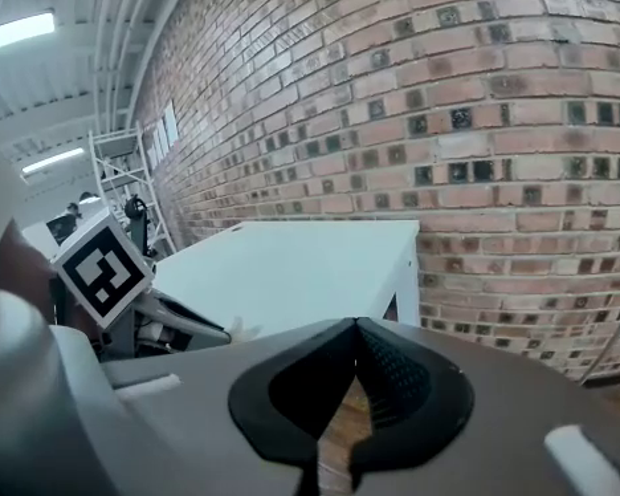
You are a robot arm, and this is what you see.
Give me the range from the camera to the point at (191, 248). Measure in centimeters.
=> 76.9
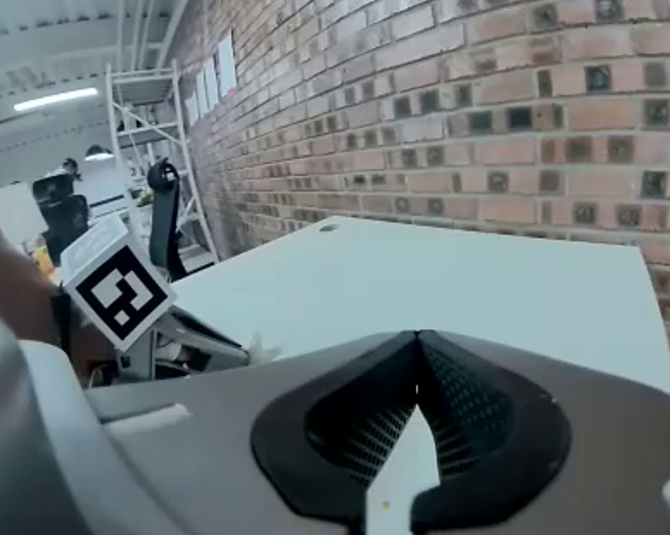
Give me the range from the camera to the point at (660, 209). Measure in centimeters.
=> 20.0
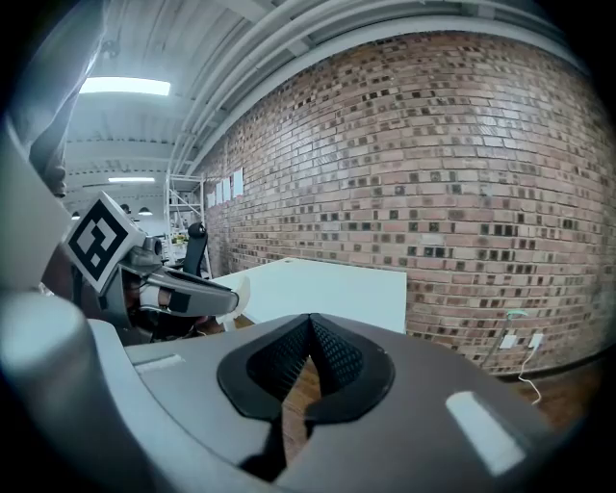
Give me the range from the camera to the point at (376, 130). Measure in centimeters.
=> 63.4
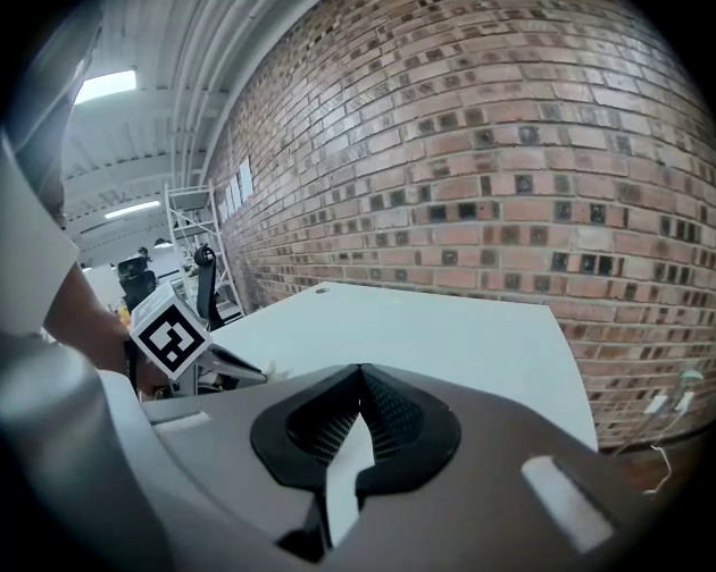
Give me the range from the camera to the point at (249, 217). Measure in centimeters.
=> 113.8
